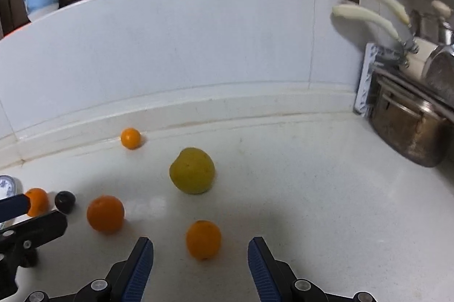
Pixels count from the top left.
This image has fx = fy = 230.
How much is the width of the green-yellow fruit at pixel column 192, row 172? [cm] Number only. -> 4.7
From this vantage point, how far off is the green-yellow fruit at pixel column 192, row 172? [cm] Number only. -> 22.7
